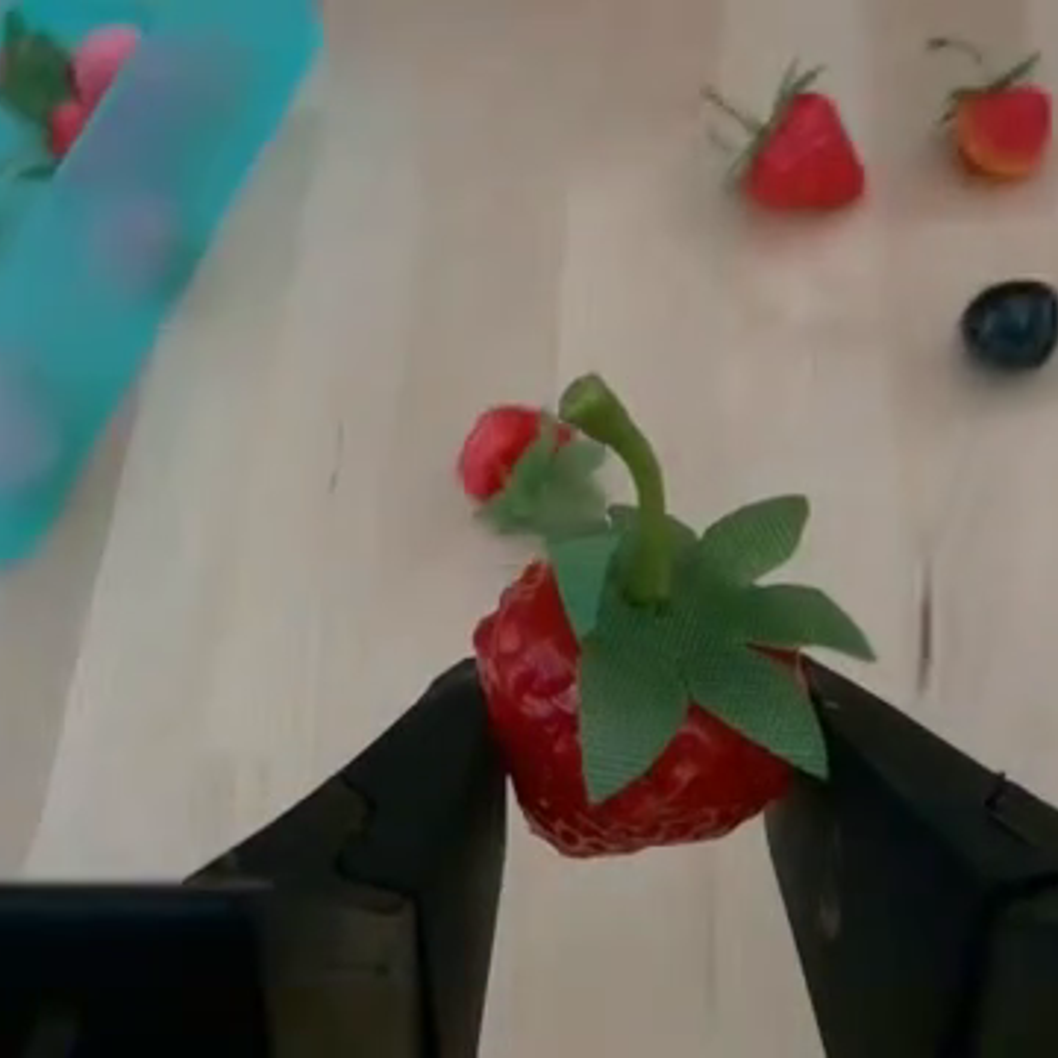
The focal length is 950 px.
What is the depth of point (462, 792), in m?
0.075
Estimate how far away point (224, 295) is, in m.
0.320
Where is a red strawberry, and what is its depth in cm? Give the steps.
Location: (800, 171)
Endpoints: (742, 160), (841, 124)
Span in pixels = sqrt((841 - 742)**2 + (160 - 124)**2) = 105 px
Actual span ~ 2.8 cm
Depth = focal length * actual span / span in pixels = 950 * 2.8 / 105 = 25.3 cm
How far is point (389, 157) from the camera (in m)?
0.329
